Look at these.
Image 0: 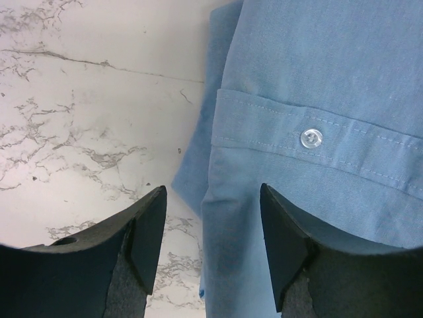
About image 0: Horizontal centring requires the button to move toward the left.
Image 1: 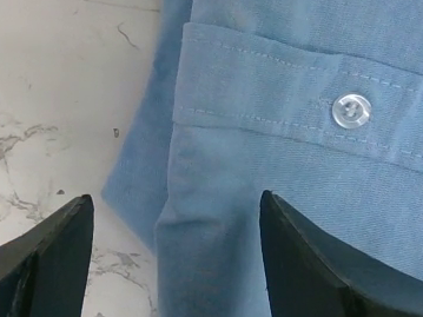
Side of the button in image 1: right.
